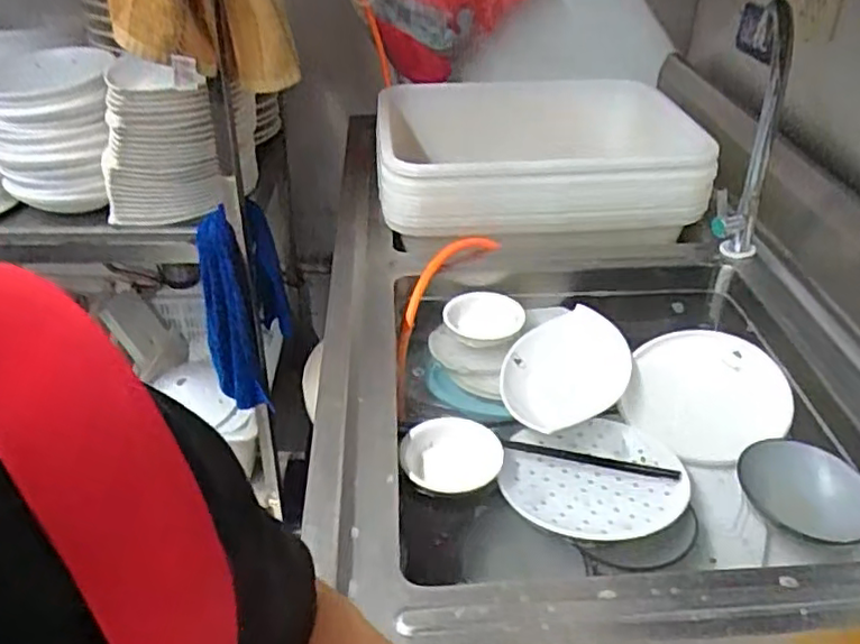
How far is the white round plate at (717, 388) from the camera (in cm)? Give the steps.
Opposite edges: (619, 402), (794, 402)
True size ≈ 22.3 cm
Size in pixels = 794 - 619 = 175 px
Focal length ≈ 690 px
Distance from the camera = focal length * true size / size in pixels = 690 * 22.3 / 175 = 87.9 cm
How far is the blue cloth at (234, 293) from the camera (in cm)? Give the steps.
Opposite edges: (221, 205), (244, 409)
True size ≈ 36.2 cm
Size in pixels = sqrt((244 - 221)^2 + (409 - 205)^2) = 205 px
Distance from the camera = focal length * true size / size in pixels = 690 * 36.2 / 205 = 121.8 cm
